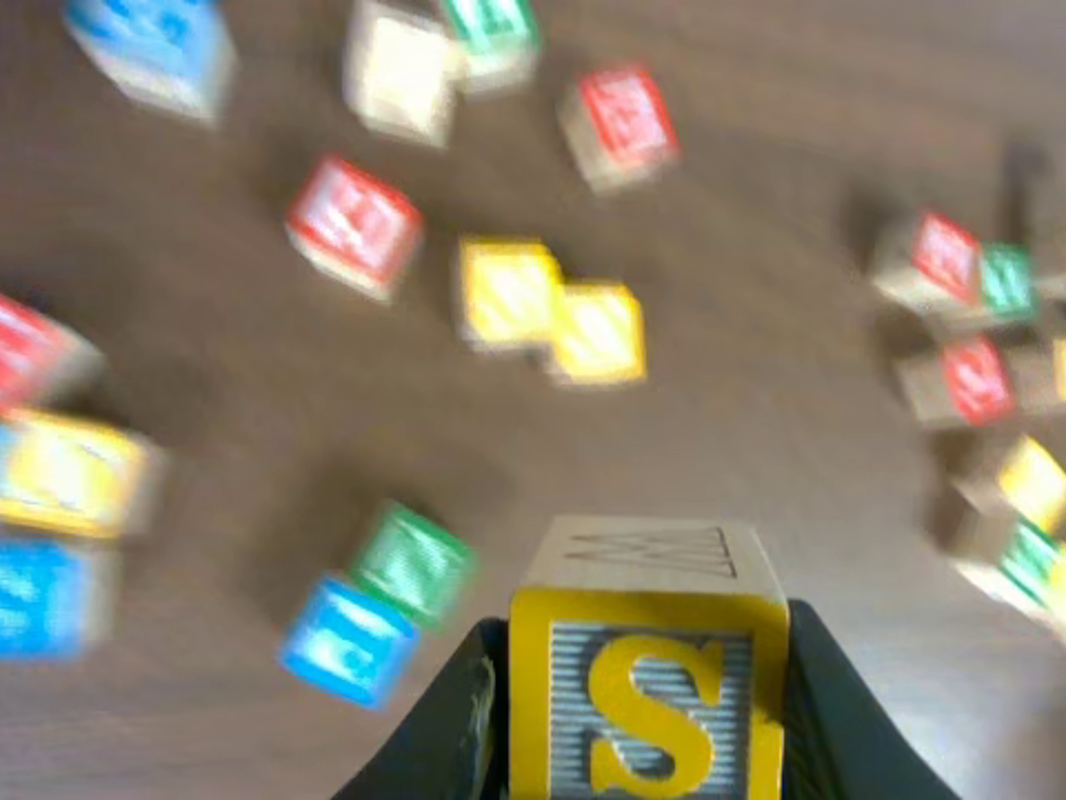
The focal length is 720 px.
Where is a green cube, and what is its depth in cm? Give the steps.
Location: (411, 567)
Edge pixels: (372, 539), (458, 594)
Span in pixels = √((458 − 372)² + (594 − 539)²) = 102 px
Real span ≈ 3.4 cm
Depth = focal length × real span ÷ span in pixels = 720 × 3.4 ÷ 102 = 24.0 cm
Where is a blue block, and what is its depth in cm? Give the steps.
Location: (352, 643)
Edge pixels: (300, 619), (400, 669)
Span in pixels = √((400 − 300)² + (669 − 619)²) = 112 px
Real span ≈ 3.6 cm
Depth = focal length × real span ÷ span in pixels = 720 × 3.6 ÷ 112 = 23.1 cm
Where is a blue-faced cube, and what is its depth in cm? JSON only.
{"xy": [154, 43], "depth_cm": 22.8}
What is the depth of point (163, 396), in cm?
24.7
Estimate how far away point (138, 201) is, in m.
0.250
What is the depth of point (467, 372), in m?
0.282
